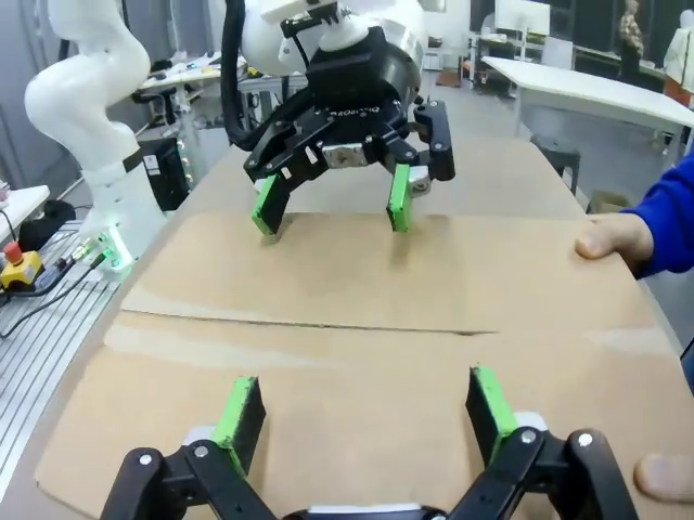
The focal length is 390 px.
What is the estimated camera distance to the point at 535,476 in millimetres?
90

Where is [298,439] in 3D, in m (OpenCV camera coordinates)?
(-0.021, 0.073, 0.157)

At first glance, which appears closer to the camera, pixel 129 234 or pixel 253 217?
pixel 253 217

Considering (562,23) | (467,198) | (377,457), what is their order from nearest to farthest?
(377,457) < (467,198) < (562,23)

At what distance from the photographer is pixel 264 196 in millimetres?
268

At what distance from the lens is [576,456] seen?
8.3cm

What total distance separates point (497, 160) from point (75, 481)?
0.681m

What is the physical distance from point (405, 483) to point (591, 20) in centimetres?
675.4

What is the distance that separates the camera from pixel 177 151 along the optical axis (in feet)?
6.255

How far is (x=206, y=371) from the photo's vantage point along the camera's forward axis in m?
0.189

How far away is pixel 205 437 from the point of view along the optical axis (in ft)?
0.346

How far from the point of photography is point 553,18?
439.9 cm

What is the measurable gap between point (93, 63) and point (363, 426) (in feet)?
1.992

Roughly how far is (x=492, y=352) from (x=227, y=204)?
444 mm

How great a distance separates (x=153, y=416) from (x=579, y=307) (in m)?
0.243

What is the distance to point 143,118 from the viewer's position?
12.018 feet

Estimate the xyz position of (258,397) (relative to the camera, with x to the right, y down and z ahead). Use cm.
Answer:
(-3.4, 4.8, 14.1)

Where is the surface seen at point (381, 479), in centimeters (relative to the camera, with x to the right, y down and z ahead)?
(1.3, 8.0, 13.4)

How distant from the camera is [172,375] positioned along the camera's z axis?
18.6 centimetres

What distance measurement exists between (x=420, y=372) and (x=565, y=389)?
0.242 ft

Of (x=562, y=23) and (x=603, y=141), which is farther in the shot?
(x=562, y=23)

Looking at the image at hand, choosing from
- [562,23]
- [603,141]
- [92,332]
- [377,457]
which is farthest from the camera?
[562,23]
